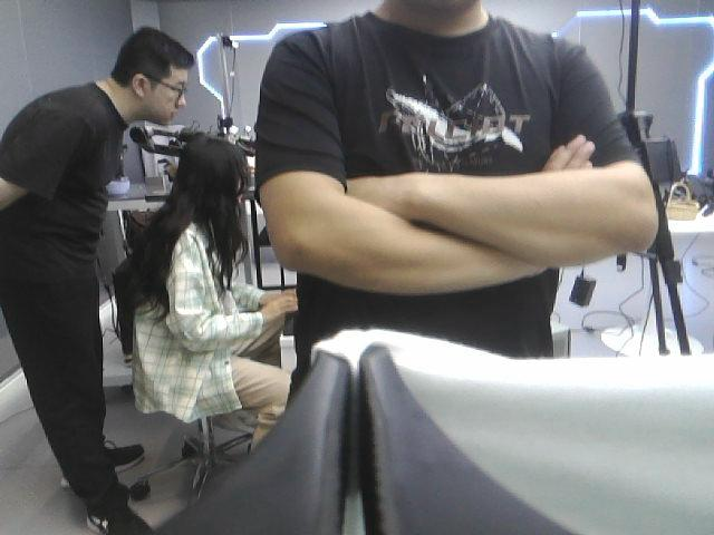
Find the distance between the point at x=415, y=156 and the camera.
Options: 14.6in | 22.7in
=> 22.7in
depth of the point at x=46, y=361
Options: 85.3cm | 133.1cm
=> 133.1cm
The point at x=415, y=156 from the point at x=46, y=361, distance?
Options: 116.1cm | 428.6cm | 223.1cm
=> 116.1cm
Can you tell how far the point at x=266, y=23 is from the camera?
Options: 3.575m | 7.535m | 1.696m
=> 3.575m
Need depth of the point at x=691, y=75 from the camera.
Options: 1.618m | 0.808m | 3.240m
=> 3.240m
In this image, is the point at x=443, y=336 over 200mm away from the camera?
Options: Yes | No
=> Yes
